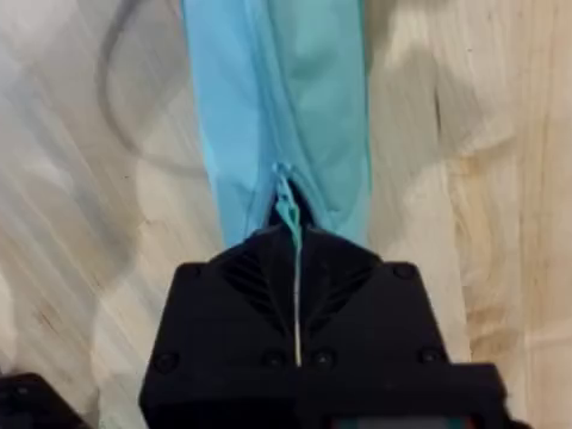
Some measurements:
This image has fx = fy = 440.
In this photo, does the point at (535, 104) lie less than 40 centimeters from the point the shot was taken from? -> yep
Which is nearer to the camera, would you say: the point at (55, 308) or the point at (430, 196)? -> the point at (430, 196)
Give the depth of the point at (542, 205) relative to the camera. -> approx. 30.4 centimeters
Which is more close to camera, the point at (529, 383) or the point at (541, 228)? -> the point at (541, 228)
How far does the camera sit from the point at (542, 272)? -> approx. 33.6 centimeters
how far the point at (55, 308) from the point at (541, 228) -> approx. 38.2 centimeters
